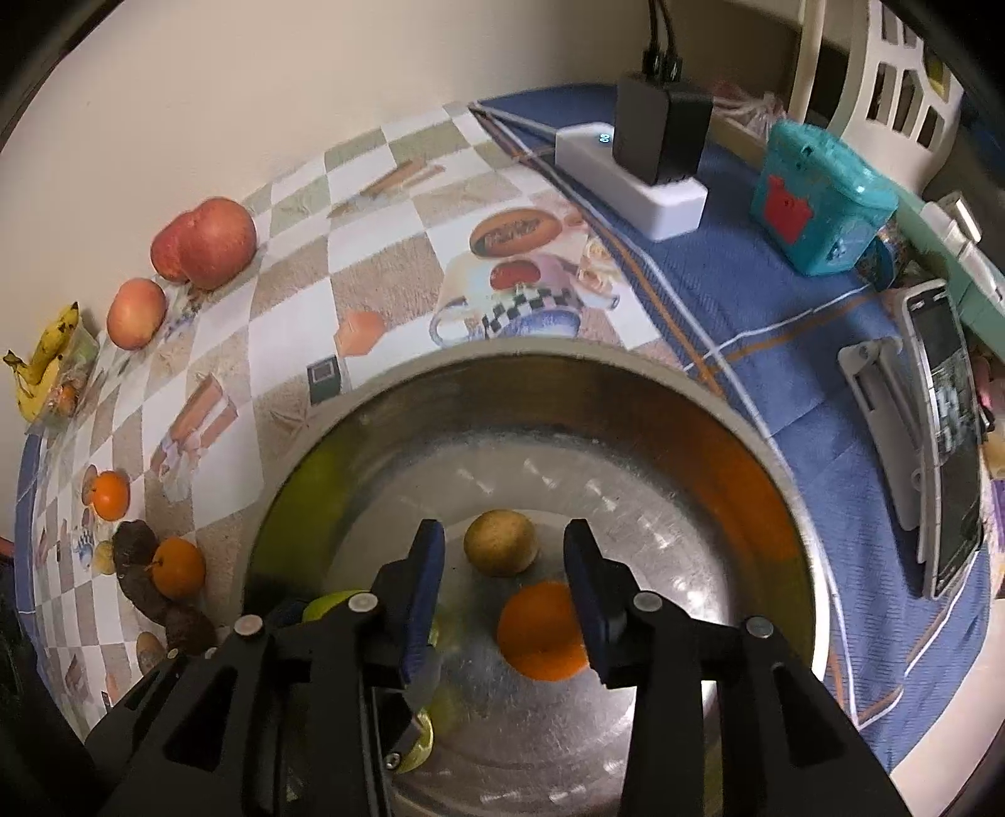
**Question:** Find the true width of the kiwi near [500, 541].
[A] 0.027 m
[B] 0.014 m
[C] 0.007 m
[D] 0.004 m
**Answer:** [A] 0.027 m

